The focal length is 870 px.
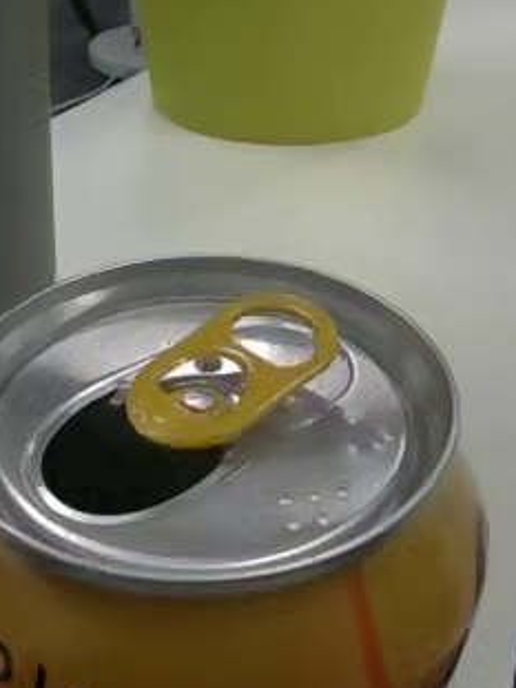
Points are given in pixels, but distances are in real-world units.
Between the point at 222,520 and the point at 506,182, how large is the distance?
1.271ft

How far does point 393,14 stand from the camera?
44.3cm

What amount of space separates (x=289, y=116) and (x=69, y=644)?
40.8 centimetres

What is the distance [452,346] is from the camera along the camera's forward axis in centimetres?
32.3

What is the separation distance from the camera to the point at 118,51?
264.4 centimetres

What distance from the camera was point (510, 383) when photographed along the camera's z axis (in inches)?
11.99

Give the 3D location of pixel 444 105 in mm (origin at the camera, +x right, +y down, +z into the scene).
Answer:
(106, -136, 520)

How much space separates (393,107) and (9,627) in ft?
1.440

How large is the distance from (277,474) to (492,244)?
0.318 m

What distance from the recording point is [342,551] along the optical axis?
0.079m

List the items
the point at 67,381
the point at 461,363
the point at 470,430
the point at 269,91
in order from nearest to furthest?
the point at 67,381 < the point at 470,430 < the point at 461,363 < the point at 269,91

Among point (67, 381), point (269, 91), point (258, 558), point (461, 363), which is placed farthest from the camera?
point (269, 91)

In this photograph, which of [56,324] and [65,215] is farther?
[65,215]

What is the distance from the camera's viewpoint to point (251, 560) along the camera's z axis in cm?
7.8

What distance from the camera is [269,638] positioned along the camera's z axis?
7.8cm

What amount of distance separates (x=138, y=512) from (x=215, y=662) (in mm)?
17

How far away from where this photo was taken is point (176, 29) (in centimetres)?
44.7

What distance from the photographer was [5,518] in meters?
0.081

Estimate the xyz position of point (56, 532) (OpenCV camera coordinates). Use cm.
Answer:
(-1.9, 1.8, 8.0)

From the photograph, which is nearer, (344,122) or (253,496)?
(253,496)

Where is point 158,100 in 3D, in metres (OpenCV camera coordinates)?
(-0.057, -0.136, 0.499)

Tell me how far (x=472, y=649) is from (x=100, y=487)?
0.158 m

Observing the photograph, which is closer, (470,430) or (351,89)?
(470,430)
